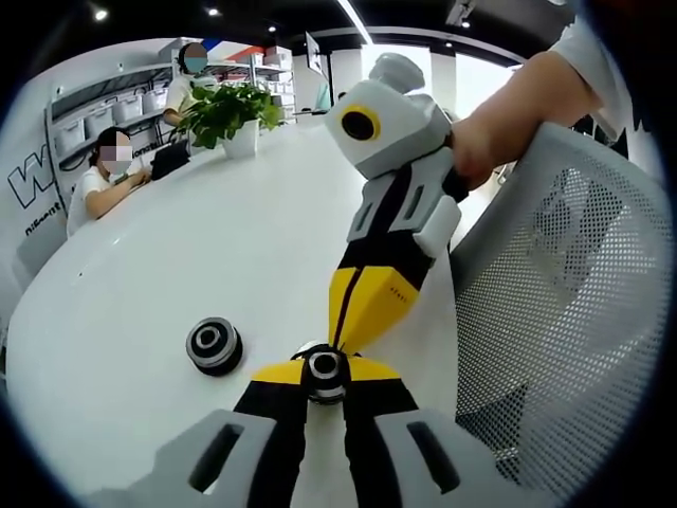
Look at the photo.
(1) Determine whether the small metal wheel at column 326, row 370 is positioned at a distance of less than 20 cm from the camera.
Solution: yes
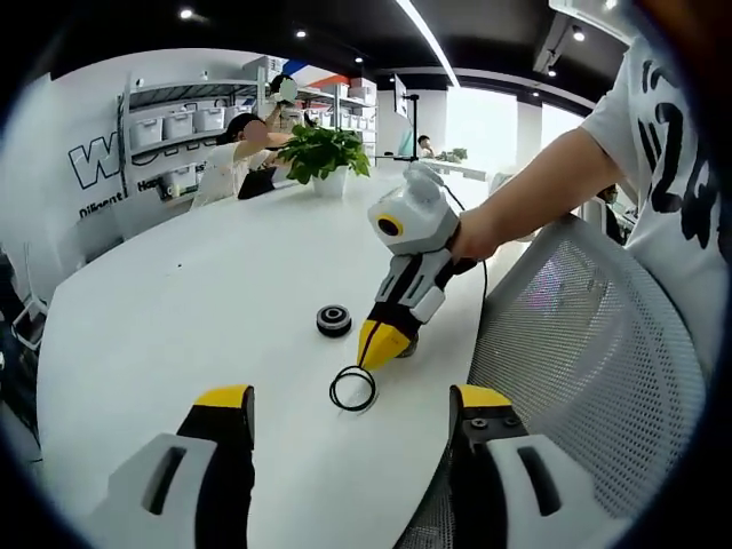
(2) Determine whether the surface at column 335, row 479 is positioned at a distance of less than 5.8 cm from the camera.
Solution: no
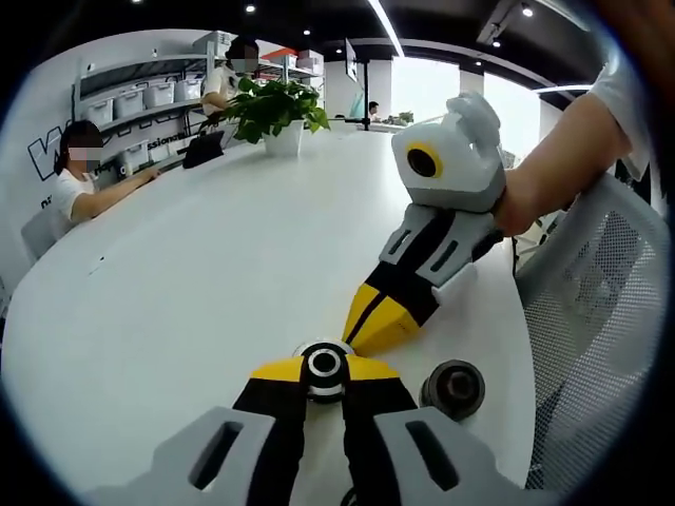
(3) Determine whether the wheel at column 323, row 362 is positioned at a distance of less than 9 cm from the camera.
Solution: no
